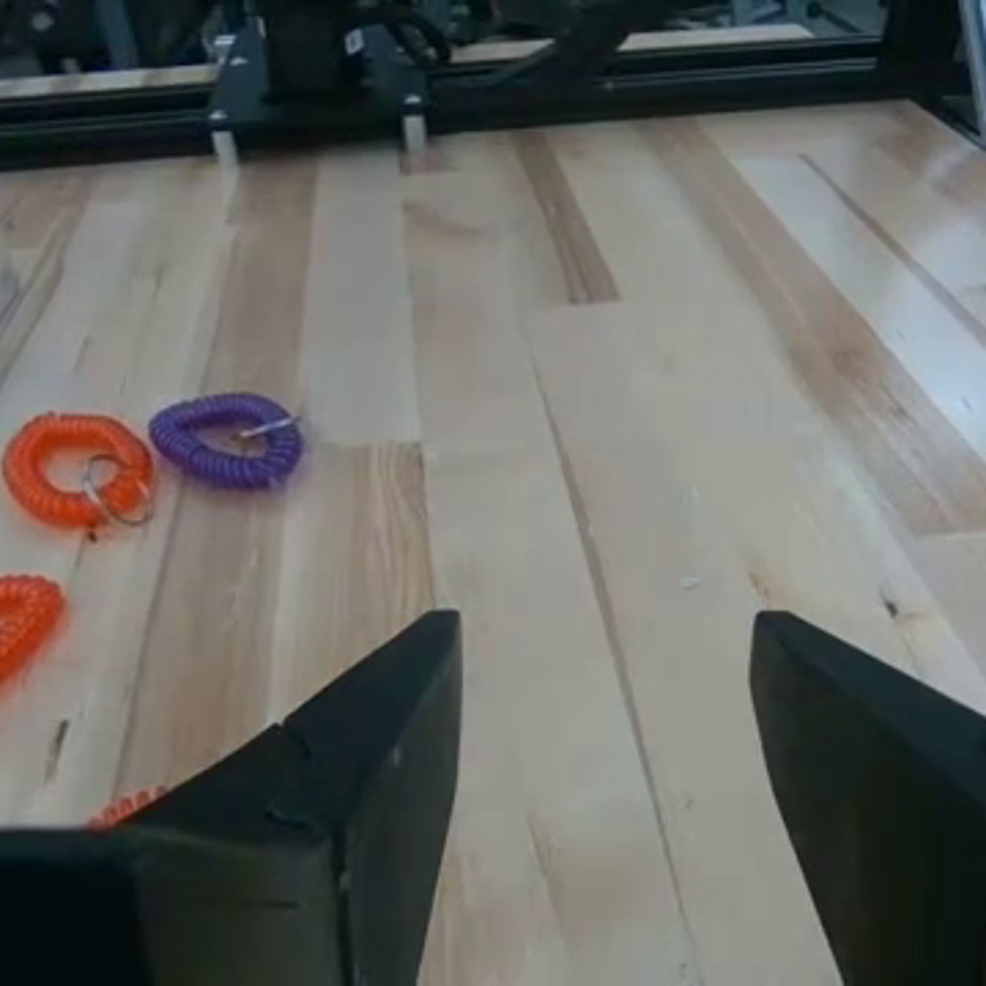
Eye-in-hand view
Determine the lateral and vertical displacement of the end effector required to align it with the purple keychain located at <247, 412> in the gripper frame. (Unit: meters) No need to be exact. To line the gripper up with the purple keychain located at <247, 412> in its own frame, it should move 0.11 meters left and 0.02 meters down.
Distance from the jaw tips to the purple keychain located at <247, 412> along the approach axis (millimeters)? The purple keychain located at <247, 412>: 202 millimeters.
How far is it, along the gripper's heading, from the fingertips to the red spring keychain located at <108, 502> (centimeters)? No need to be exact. Looks like 16 centimeters.
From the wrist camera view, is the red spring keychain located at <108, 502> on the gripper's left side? yep
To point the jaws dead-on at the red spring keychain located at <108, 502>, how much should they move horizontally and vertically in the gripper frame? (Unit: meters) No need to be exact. Move the gripper 0.14 meters left and 0.04 meters down.
